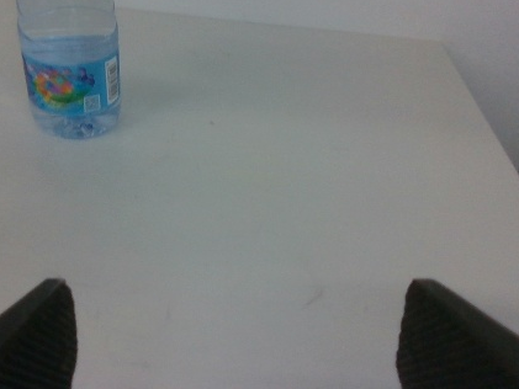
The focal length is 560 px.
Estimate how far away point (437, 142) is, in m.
0.443
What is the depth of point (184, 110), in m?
0.450
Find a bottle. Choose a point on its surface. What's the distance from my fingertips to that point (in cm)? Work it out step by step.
Where the fingertips would meet: pixel (243, 314), depth ≈ 11.9 cm
Bottle: pixel (68, 30), depth ≈ 35.9 cm
Ahead = object depth - fingertip depth = 35.9 - 11.9 = 24.0 cm
Right of the fingertips ≈ -9.9 cm
Down from the fingertips ≈ -11.9 cm
Distance = √(ahead² + right² + down²) = √(24.0² + (-9.9)² + (-11.9)²) = 28.6 cm
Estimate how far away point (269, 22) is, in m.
0.608
